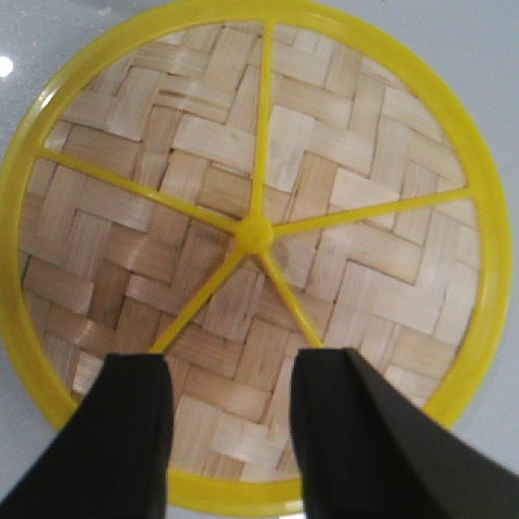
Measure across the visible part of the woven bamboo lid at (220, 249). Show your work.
True span ≈ 19.5 cm
Endpoints: (17, 249), (487, 249)
Span in pixels = 487 - 17 = 470 px
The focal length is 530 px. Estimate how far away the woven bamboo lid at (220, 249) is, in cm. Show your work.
Distance from the camera = focal length · true span / span in pixels = 530 · 19.5 / 470 = 22.0 cm
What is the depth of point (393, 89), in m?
0.23
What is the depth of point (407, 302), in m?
0.21
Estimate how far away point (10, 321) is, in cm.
22.1
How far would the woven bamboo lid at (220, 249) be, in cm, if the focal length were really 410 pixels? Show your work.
Distance from the camera = focal length · true span / span in pixels = 410 · 19.5 / 470 = 17.0 cm
